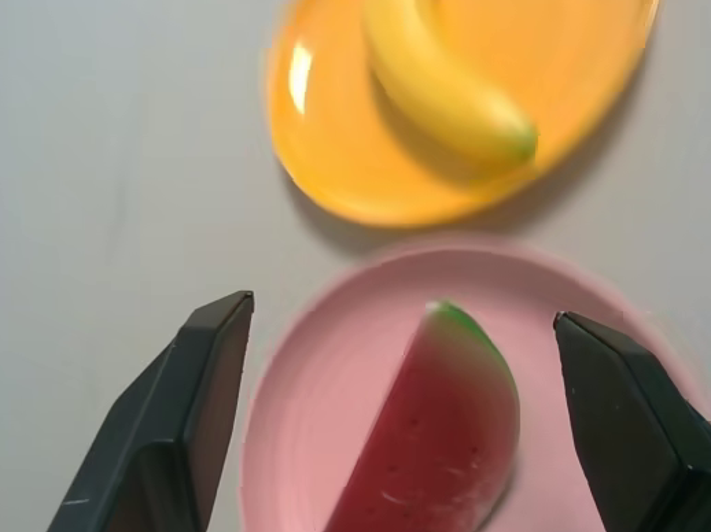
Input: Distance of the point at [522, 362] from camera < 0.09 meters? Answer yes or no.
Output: no
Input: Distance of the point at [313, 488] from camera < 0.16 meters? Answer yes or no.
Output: no
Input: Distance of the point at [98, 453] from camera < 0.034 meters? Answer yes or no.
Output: no
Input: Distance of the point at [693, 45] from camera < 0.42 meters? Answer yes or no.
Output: yes
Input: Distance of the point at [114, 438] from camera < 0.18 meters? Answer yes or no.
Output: yes
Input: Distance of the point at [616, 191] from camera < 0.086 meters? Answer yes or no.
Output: no
